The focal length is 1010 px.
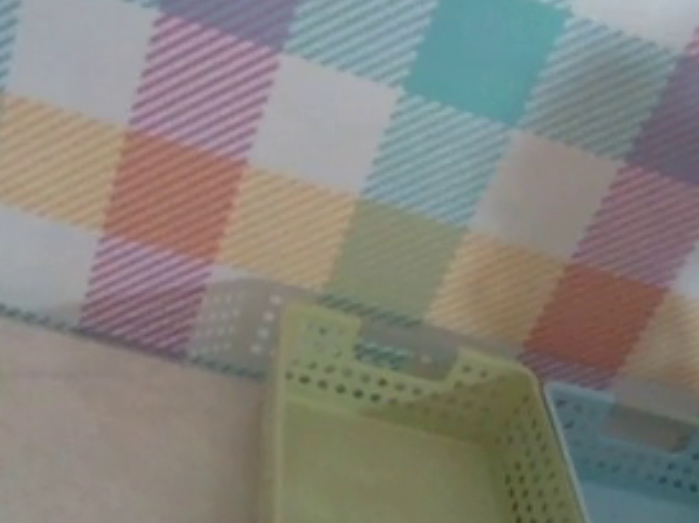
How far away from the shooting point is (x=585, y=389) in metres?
0.78

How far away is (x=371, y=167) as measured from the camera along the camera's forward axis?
0.74 meters

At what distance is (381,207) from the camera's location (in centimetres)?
75.5

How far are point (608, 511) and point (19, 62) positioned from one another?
558 mm

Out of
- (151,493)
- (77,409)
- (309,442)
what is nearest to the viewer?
(151,493)

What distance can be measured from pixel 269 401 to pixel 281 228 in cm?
13.9

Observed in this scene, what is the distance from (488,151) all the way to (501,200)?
41 mm

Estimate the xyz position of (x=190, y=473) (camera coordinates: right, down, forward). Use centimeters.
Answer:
(-11.0, 14.6, 68.0)

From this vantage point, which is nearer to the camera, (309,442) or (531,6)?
(531,6)

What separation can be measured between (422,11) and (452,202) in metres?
0.15

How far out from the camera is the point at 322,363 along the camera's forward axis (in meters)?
0.77

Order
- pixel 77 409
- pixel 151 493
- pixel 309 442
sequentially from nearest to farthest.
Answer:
pixel 151 493
pixel 77 409
pixel 309 442

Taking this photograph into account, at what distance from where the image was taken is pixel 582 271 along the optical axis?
792 mm

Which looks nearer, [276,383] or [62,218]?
[276,383]

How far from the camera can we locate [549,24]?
0.69 metres

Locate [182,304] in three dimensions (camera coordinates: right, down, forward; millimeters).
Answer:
(-132, 35, 788)

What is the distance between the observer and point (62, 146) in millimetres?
717

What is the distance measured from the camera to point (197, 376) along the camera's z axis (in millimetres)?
771

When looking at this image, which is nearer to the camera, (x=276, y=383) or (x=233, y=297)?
(x=276, y=383)

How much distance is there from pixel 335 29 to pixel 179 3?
10.5cm

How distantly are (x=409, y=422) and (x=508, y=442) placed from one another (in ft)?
0.26

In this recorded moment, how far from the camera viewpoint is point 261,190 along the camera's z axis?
74.3 centimetres

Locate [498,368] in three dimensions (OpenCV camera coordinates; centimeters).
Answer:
(11.5, 8.4, 77.9)
